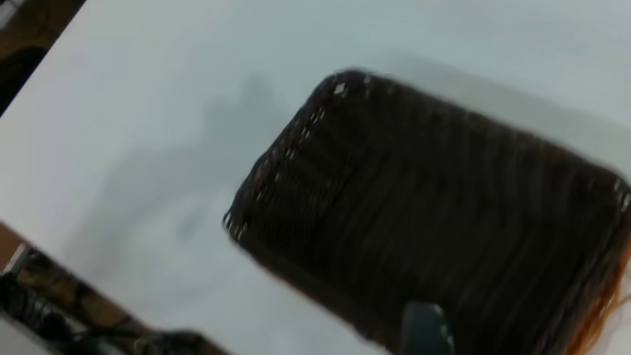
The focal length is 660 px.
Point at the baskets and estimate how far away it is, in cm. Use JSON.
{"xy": [438, 226], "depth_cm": 64.0}
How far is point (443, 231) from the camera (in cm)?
63.6
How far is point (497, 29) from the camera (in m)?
0.748
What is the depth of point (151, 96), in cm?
87.1
